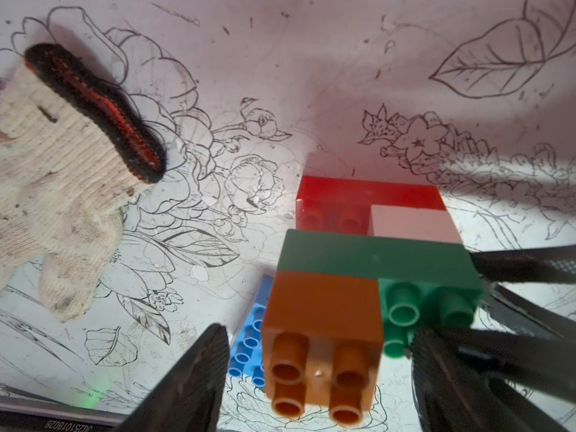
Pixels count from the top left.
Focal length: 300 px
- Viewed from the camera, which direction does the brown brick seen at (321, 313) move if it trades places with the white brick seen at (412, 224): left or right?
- Right
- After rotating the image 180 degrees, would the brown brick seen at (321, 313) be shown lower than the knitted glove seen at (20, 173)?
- No
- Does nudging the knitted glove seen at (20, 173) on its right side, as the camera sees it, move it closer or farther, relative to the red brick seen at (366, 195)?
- Farther
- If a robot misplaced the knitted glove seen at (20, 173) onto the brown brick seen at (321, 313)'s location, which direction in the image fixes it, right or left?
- Left
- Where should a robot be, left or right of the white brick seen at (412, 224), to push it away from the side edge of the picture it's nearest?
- Right
